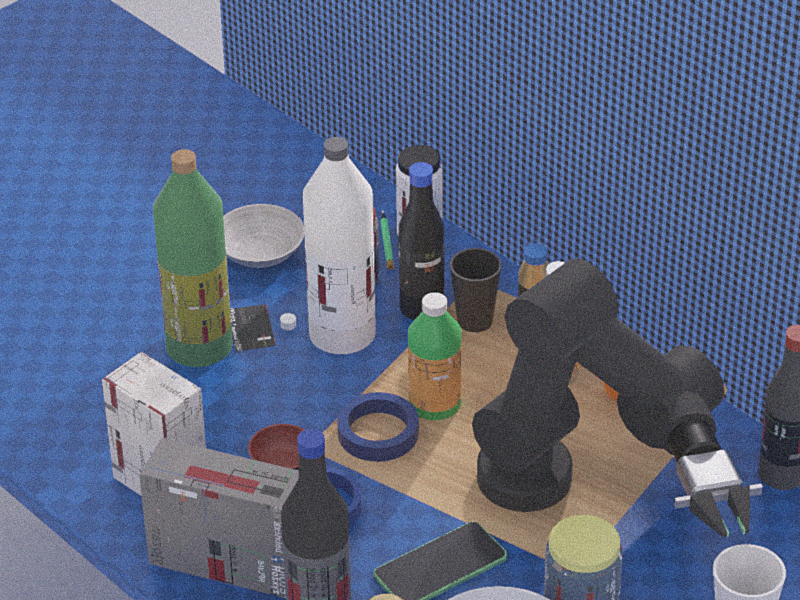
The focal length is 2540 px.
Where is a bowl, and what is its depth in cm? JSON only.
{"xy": [262, 235], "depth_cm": 351.8}
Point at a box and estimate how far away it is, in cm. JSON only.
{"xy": [216, 515], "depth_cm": 295.4}
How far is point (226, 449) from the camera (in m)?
3.20
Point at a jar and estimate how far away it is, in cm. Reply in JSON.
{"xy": [583, 560], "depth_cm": 289.9}
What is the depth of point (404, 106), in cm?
404.7
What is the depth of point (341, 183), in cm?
317.6
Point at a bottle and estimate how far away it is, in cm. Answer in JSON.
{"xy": [420, 244], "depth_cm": 329.8}
